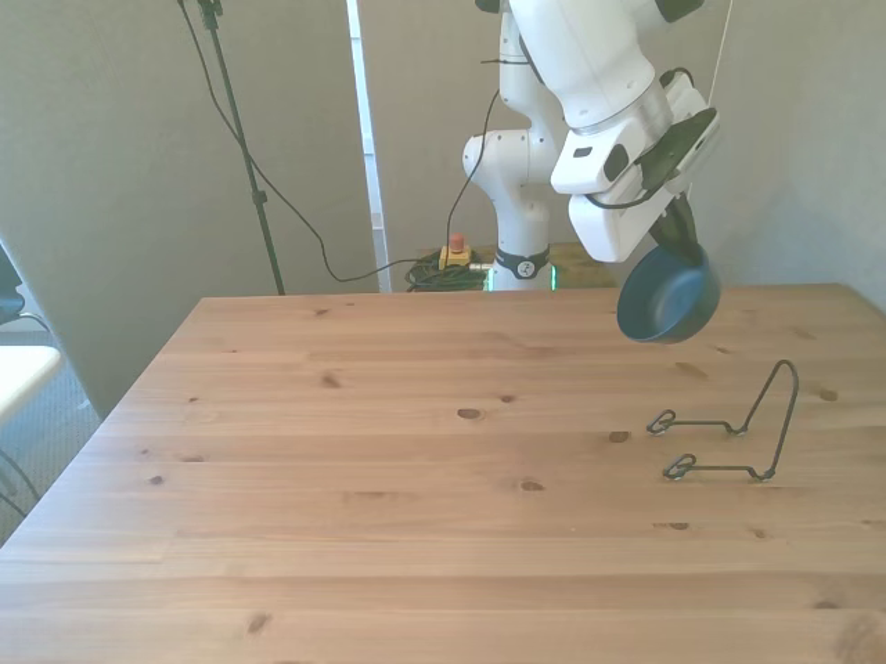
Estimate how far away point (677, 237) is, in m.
0.581
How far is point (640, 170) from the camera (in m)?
0.528
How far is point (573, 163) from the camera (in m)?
0.512
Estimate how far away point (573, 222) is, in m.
0.533
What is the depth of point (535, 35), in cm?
45.3
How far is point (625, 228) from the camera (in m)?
0.528
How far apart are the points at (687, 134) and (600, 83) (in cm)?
14.2
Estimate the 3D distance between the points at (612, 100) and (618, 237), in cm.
12.3
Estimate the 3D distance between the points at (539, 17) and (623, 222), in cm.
19.6
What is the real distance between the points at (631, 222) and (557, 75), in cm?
15.5
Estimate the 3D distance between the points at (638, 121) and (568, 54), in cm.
8.7
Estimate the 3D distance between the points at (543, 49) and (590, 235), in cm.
17.1
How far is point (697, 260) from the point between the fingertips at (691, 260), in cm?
1.2
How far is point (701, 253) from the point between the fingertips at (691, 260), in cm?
1.4
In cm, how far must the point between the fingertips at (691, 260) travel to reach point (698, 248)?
1.9
